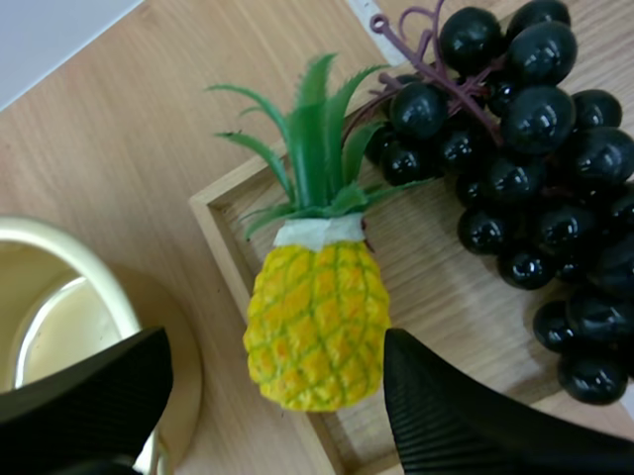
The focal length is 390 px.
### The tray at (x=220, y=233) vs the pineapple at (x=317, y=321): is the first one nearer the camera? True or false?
False.

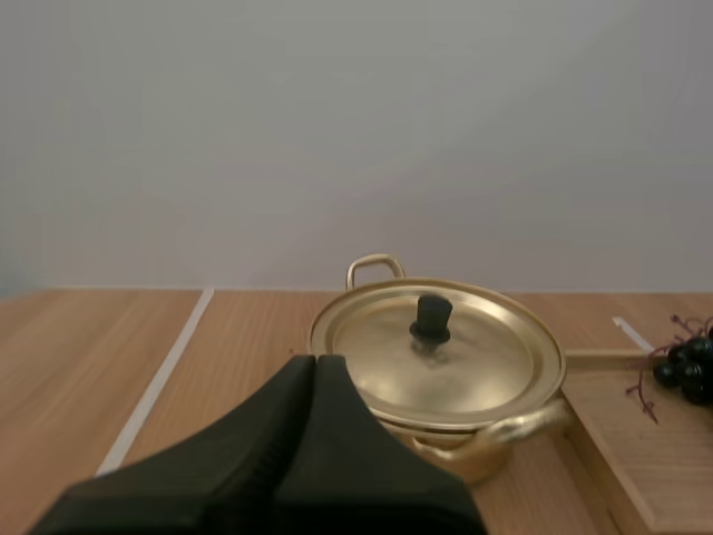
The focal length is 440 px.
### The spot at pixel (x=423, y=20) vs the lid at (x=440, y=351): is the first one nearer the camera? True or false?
False.

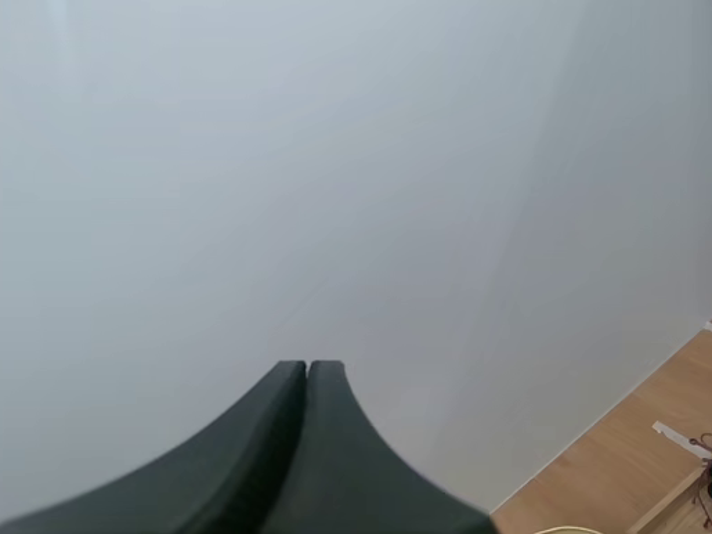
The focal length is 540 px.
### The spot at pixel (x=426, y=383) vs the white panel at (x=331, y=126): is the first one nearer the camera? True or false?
False.

